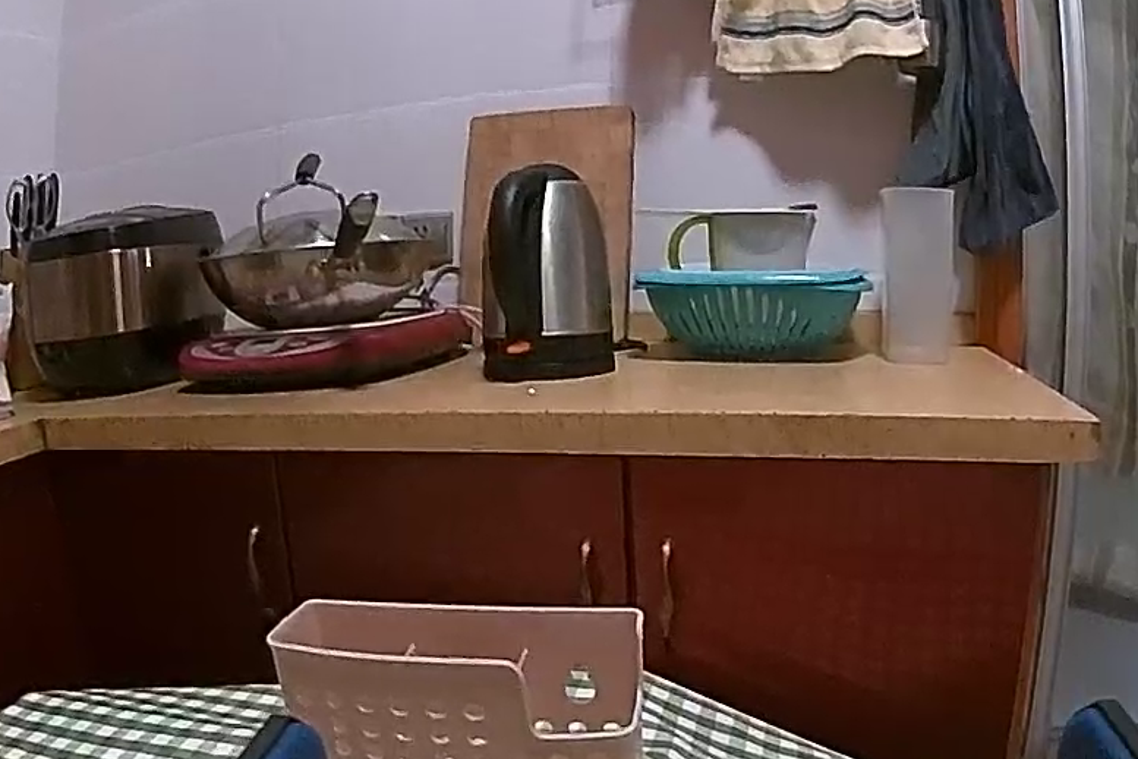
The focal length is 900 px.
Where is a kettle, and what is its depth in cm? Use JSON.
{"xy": [548, 276], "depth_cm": 92.0}
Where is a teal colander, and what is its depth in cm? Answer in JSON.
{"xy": [753, 312], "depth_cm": 102.8}
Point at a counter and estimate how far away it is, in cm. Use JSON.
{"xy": [570, 408], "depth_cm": 78.7}
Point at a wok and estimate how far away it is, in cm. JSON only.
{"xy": [314, 268], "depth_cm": 96.9}
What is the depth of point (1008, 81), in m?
1.086
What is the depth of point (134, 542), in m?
0.887
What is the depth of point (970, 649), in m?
0.793
